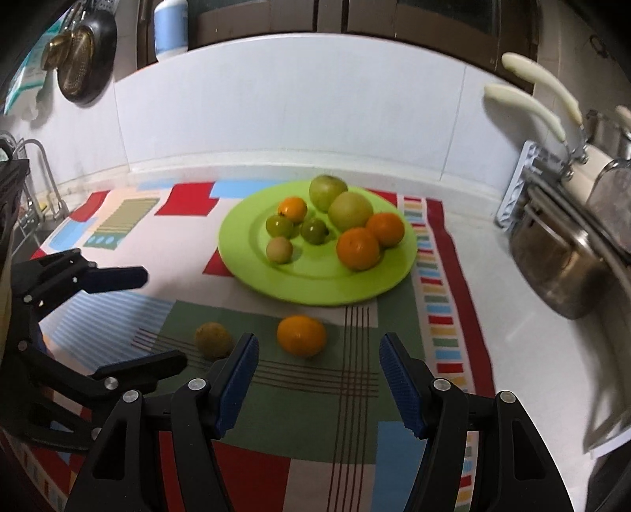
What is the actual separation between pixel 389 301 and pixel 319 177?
0.175 metres

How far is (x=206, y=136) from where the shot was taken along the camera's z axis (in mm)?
320

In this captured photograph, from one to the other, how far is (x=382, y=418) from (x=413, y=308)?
10.7 centimetres

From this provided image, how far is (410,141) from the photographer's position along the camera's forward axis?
30.1 centimetres

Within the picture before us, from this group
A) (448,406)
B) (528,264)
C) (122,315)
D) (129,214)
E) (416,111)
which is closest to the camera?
(448,406)

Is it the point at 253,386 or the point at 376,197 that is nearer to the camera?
the point at 253,386

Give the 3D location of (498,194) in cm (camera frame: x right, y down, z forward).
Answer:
(31.3, -13.3, 32.4)

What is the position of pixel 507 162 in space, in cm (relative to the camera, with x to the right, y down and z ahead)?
(31.1, -17.9, 28.1)

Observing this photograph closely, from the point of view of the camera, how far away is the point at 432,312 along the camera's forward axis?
21.0 centimetres

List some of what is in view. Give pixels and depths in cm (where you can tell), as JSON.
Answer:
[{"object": "steel pot", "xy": [560, 272]}, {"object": "faucet", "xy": [49, 168]}, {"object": "white tiled wall", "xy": [296, 110], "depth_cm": 28.9}, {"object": "brownish-green fruit", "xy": [212, 340], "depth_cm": 15.6}, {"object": "green plate", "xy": [316, 284], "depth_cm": 21.2}]

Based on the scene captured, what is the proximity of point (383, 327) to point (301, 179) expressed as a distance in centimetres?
25.3

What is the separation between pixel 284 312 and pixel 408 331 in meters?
0.108

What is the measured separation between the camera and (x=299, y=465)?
117mm

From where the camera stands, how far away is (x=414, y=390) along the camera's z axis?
7.3 centimetres

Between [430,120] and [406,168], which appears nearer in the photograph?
[430,120]

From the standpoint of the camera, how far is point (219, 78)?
250mm

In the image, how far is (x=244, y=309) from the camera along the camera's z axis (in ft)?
0.668

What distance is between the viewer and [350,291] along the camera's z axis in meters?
0.203
